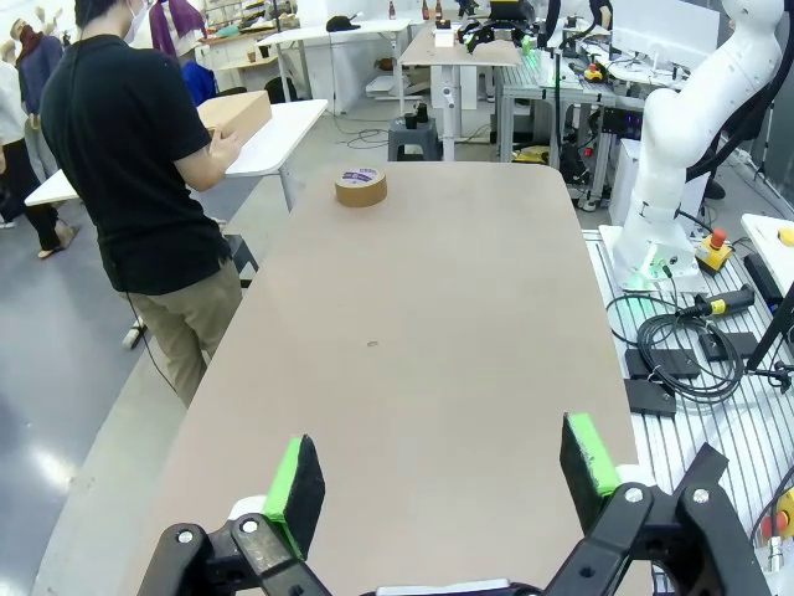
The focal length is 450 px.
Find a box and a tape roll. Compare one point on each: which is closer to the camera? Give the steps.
Box: at (243, 112), depth ≈ 128.6 cm
Tape roll: at (362, 185), depth ≈ 89.6 cm
Depths: 89.6 < 128.6
Closer to the camera: tape roll
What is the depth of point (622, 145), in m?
2.048
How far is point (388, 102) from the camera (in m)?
4.081
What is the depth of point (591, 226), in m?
2.364
